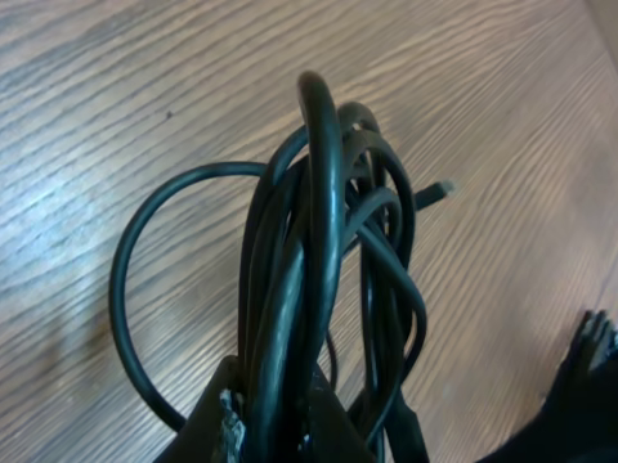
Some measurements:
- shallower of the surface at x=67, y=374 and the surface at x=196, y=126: surface at x=67, y=374
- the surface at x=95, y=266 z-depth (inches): 8.4
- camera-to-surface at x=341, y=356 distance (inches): 11.7
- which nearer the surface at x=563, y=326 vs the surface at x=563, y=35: surface at x=563, y=326
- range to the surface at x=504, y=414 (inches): 15.3
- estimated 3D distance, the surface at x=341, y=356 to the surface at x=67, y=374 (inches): 6.8
